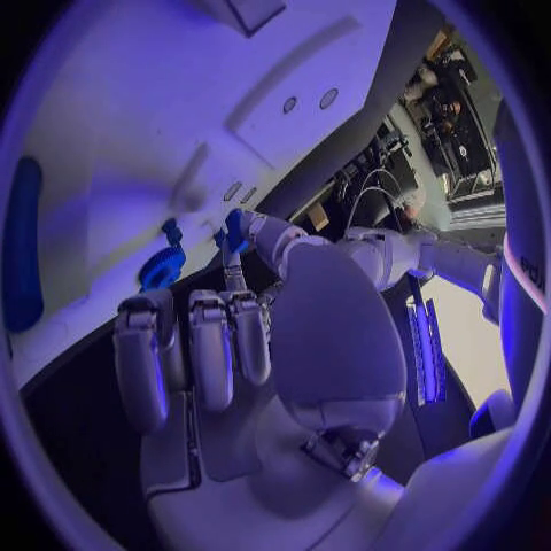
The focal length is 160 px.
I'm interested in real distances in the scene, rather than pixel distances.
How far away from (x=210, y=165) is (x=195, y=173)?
0.012 meters

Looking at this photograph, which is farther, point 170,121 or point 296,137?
point 296,137

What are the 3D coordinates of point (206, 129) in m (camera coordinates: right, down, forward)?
(-0.038, -0.069, 0.071)

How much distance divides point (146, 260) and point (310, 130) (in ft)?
0.675

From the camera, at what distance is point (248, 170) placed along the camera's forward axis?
13.8cm

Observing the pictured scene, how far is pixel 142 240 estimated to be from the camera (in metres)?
0.104

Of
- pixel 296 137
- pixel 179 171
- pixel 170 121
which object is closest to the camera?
pixel 170 121

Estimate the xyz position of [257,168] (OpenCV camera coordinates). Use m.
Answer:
(-0.014, -0.089, 0.146)

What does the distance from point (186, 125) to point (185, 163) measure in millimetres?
24

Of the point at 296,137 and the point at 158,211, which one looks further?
the point at 296,137

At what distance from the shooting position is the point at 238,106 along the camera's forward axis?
0.071m

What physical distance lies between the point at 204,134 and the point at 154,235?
0.085 metres

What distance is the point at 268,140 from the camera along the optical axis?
4.44 inches

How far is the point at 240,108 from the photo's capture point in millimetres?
73

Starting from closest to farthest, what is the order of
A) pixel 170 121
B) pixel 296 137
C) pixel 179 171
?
pixel 170 121 < pixel 179 171 < pixel 296 137

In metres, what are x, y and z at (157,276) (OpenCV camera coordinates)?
(-0.130, 0.001, 0.149)

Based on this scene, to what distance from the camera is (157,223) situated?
0.346 feet

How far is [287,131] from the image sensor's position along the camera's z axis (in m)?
0.117

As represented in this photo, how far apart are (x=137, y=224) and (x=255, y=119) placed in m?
0.102

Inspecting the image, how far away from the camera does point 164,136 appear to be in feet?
0.179

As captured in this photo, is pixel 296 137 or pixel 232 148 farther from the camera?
pixel 296 137

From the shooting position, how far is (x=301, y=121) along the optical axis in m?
0.113

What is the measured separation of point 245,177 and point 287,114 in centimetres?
6.6
